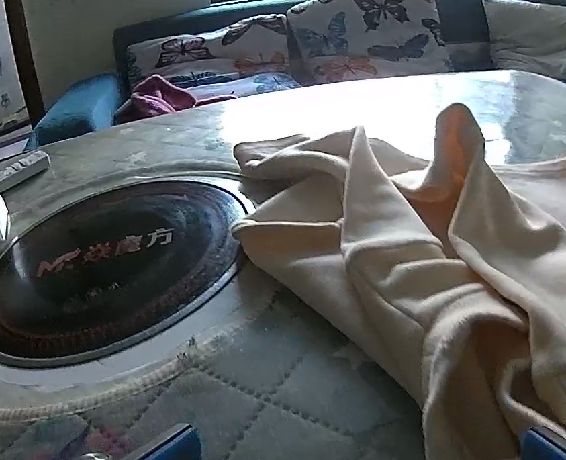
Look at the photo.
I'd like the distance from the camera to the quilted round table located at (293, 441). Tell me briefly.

Looks like 188 mm.

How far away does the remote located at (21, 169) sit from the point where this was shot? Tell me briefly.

About 529 mm from the camera.

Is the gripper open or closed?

The gripper looks open, with its two blue tips far apart at the bottom of the photo.

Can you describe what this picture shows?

A crumpled cream cloth lies on a covered table beside a dark round panel with Chinese writing, with a blue sofa and butterfly-patterned cushions behind.

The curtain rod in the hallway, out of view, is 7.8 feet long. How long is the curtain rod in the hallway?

The curtain rod in the hallway is 7.8 feet long.

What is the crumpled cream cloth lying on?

The crumpled cream cloth is lying on the table.

